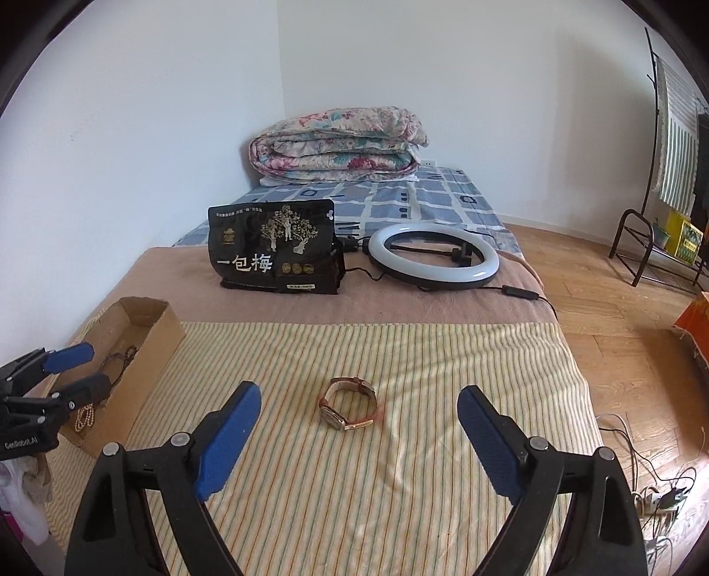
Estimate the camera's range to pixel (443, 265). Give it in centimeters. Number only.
48.4

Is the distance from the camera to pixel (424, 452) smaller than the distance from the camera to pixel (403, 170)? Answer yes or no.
Yes

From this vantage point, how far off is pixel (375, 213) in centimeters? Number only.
75.9

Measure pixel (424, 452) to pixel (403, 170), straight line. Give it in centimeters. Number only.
105.6

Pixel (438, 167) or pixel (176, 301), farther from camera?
pixel (438, 167)

